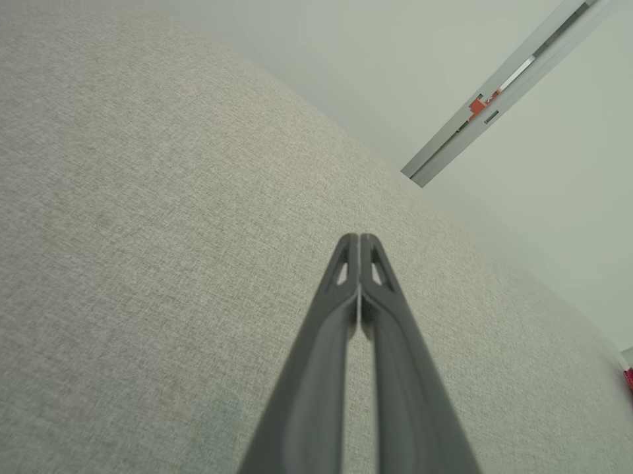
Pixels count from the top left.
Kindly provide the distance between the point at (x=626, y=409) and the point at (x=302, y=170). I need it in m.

0.552

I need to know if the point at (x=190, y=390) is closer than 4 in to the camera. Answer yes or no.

No.

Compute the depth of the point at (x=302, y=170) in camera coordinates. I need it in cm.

30.4

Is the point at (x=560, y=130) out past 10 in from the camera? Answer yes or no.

Yes.

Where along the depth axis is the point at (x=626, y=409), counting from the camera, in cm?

40.0

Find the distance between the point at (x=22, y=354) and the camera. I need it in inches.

5.4

